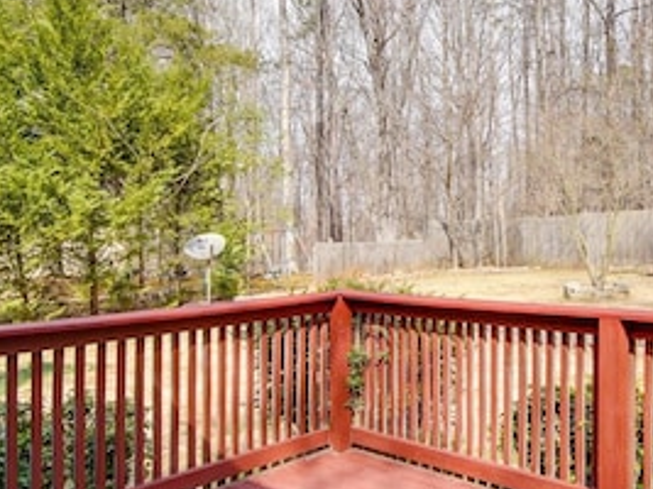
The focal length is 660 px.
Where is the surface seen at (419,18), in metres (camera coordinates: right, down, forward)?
(2.50, -5.79, 16.80)

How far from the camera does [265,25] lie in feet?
55.6

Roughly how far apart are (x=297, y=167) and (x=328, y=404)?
1535 centimetres

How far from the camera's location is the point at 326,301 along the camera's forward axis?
11.9 feet

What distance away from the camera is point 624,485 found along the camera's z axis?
2378 millimetres

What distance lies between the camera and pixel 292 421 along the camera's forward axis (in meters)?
3.63

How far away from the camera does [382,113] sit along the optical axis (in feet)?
54.9

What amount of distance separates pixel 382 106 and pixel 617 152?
274 inches

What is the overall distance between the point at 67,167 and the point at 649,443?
317 inches

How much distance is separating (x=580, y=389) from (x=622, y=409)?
18 cm

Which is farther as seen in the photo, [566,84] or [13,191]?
[566,84]

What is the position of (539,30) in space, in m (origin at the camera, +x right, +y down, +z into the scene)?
(5.68, -5.68, 16.67)

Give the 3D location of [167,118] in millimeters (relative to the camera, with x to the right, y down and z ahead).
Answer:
(-2001, -1729, 9808)

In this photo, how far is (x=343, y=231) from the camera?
1807 centimetres

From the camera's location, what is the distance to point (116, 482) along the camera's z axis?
303 centimetres

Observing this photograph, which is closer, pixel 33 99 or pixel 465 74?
pixel 33 99

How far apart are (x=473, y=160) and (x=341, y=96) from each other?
12.6 ft

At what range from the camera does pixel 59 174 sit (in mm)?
8944

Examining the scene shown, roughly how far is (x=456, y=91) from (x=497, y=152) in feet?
6.50

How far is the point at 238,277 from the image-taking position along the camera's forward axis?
10.7 m
